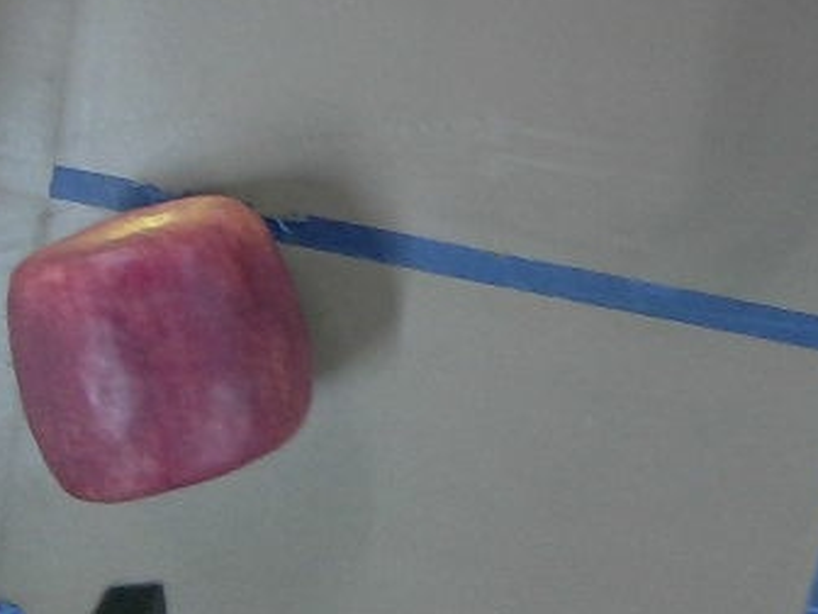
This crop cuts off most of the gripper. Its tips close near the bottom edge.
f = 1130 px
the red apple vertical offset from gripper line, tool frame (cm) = up by 0.9
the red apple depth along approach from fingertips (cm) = 12.4
